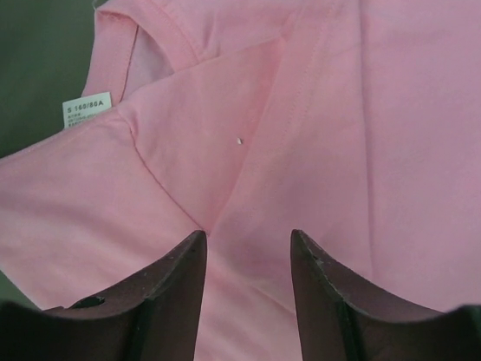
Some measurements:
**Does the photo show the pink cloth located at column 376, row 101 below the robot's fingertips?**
No

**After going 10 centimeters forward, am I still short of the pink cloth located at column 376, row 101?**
No

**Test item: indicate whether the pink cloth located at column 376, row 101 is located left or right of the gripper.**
Right

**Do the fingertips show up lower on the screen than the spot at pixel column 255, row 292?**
No

